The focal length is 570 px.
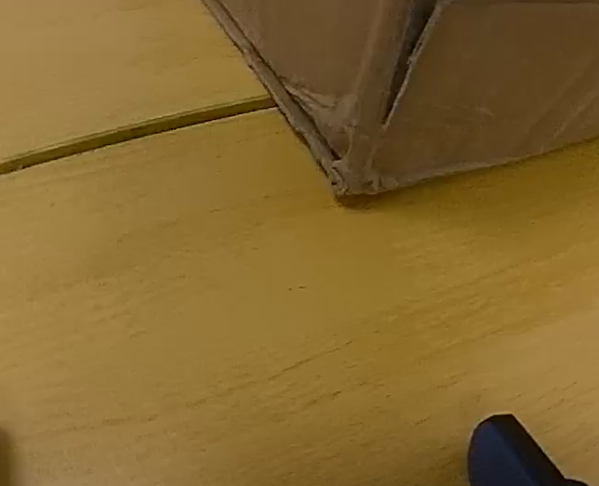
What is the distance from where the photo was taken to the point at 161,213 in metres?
0.144

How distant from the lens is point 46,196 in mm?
142

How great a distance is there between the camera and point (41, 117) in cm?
15.6

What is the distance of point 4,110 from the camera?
0.156 meters

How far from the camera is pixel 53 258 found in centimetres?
13.3
